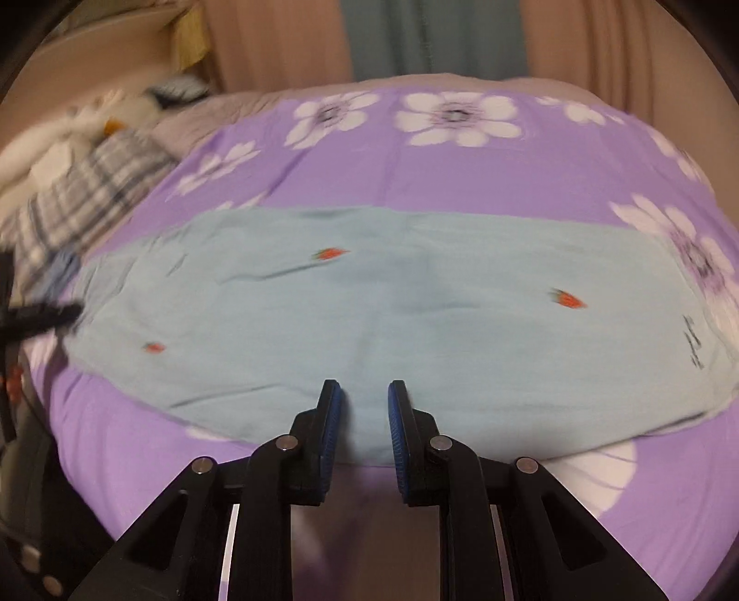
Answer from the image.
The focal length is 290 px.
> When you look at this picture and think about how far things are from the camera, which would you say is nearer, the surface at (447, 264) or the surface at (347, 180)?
The surface at (447, 264).
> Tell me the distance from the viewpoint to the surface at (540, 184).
Approx. 23.0 centimetres.
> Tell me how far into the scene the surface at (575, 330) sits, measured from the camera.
Approx. 11.8 centimetres.
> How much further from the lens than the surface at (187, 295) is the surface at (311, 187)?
Approx. 10.3 centimetres.
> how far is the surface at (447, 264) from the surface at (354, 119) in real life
Approx. 46.2 centimetres.
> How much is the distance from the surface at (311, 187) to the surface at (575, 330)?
Approx. 29.2 centimetres.
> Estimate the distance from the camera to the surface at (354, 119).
Approx. 45.4 centimetres.
